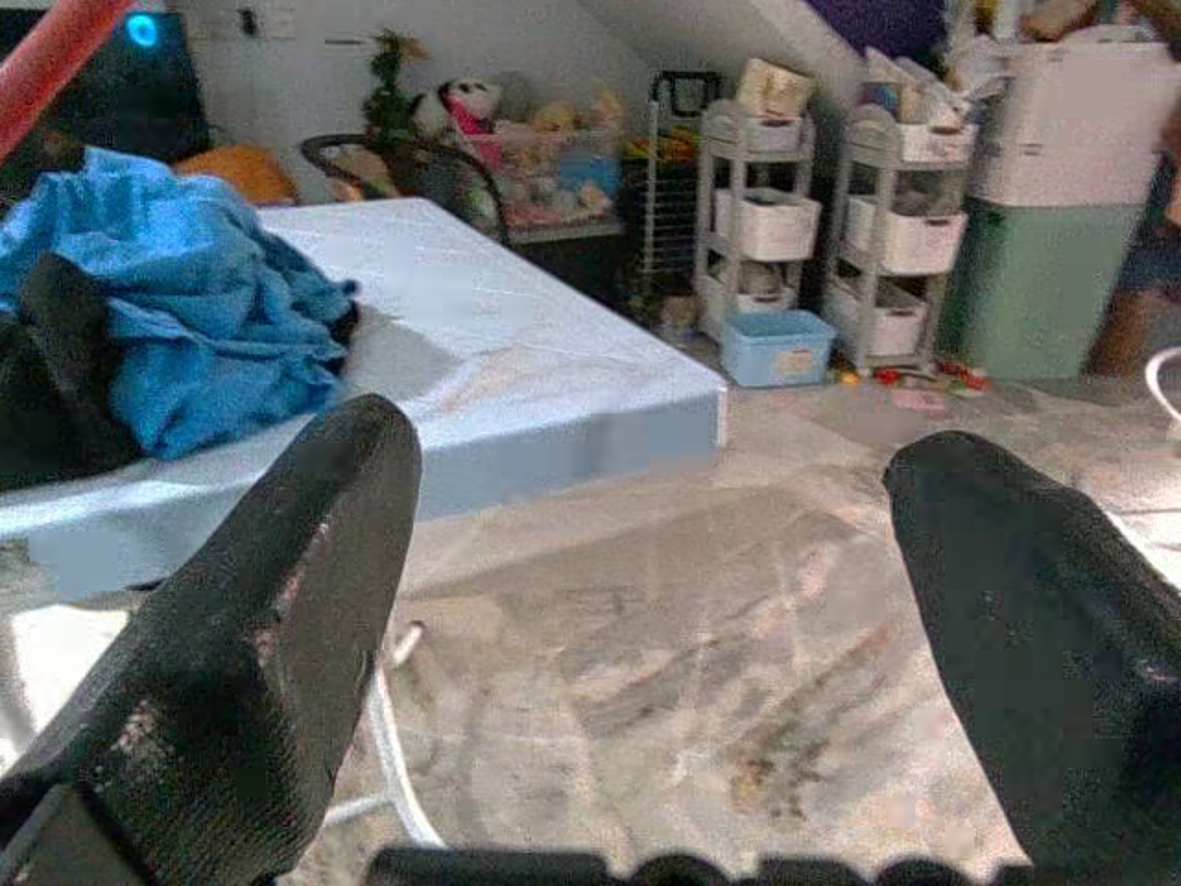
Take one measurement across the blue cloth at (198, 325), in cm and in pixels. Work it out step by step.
Physical span ≈ 19.0 cm
Edges: (39, 183), (296, 413)
Apparent span = √((296 − 39)² + (413 − 183)²) = 345 px
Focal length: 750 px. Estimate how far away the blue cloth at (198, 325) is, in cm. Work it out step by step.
Distance from the camera = focal length × physical span / apparent span = 750 × 19.0 / 345 = 41.3 cm
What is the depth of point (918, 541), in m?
0.098
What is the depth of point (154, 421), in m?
0.347
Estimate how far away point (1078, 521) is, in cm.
7.3
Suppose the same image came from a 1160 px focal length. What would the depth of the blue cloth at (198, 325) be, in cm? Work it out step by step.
Distance from the camera = focal length × physical span / apparent span = 1160 × 19.0 / 345 = 63.9 cm
